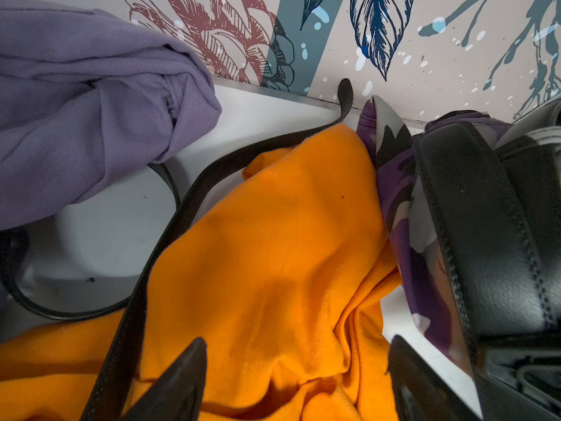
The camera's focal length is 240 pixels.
- How much must you move, and which ways, to put your fingers on the strap at pixel (x=101, y=412) in centimeters?
- 11.2 centimetres left, then 7.2 centimetres down, then 1.2 centimetres forward.
